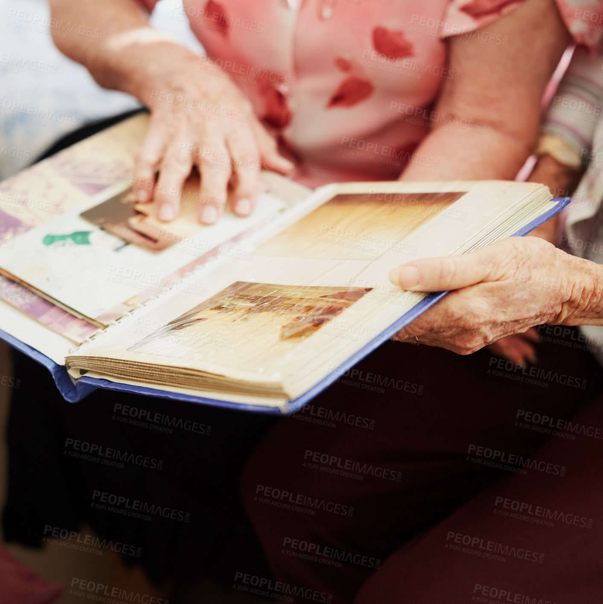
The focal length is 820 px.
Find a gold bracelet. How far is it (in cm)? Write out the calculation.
Location: (559, 151)
Opposite edges: (538, 139), (581, 163)
Size in pixels = sqrt((581 - 538)^2 + (163 - 139)^2) = 49 px
Physical size: about 5.0 cm
Depth = focal length * physical size / size in pixels = 820 * 5.0 / 49 = 83.7 cm
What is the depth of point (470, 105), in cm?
84.0
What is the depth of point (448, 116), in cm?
85.6
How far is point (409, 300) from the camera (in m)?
0.617
